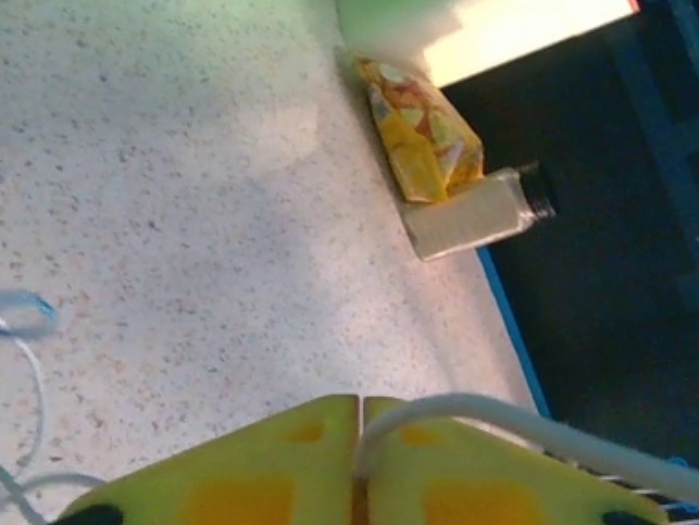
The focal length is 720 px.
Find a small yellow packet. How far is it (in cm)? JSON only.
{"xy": [433, 147], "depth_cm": 51.0}
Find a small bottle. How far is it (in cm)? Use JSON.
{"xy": [499, 206], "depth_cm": 50.2}
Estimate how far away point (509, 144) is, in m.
0.694
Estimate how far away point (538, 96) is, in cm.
67.6
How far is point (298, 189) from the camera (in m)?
0.423
